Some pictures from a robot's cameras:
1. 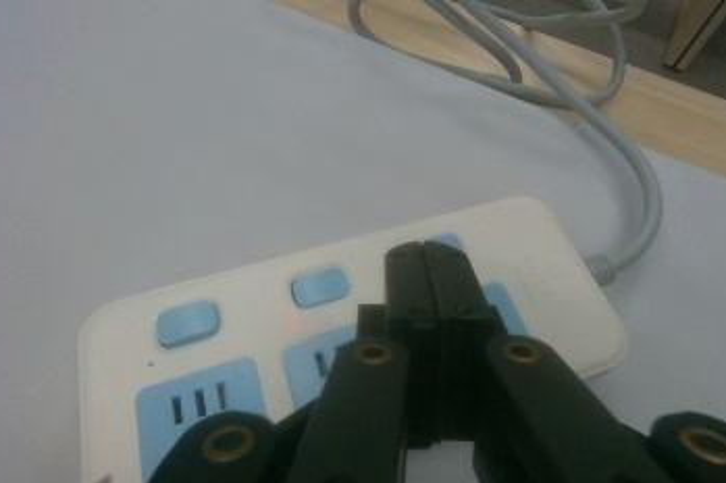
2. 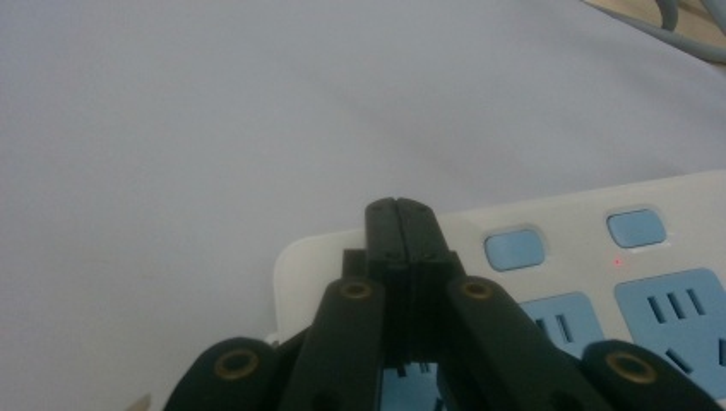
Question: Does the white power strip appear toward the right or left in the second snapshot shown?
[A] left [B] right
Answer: [B]

